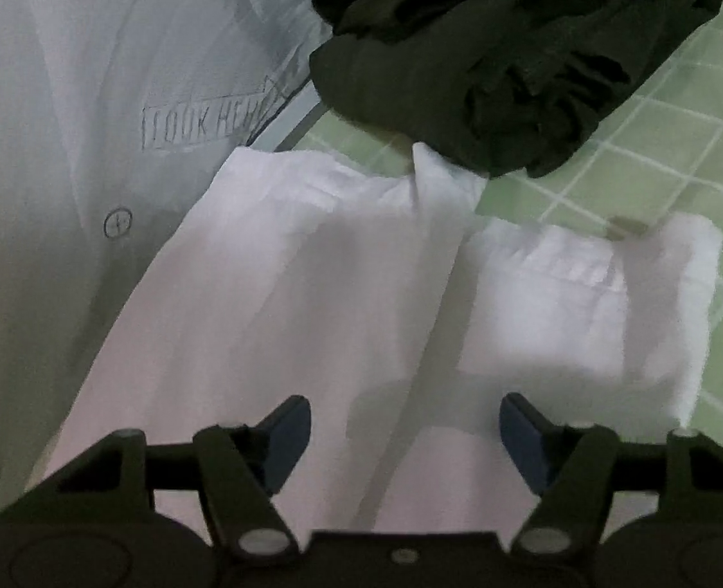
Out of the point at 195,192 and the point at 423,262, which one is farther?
the point at 195,192

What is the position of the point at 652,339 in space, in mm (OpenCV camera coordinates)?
(98, 16, 141)

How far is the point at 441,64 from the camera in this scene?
0.607 ft

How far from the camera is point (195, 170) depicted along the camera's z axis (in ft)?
1.245

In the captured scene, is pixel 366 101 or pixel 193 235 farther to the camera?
pixel 193 235

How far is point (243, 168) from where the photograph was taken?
0.384 m

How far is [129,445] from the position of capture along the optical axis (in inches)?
3.23

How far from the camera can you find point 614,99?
0.605ft

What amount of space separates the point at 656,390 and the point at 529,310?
0.063 m

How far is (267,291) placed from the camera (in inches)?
11.37

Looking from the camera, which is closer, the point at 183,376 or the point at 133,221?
the point at 183,376

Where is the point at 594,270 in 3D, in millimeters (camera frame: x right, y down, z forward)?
(91, -9, 171)

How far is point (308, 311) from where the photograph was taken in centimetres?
25.9

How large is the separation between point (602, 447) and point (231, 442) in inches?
2.80

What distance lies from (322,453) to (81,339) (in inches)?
11.96

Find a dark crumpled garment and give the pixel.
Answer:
(527, 26)

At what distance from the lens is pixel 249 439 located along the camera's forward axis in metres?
0.101

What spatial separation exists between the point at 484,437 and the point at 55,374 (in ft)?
1.333
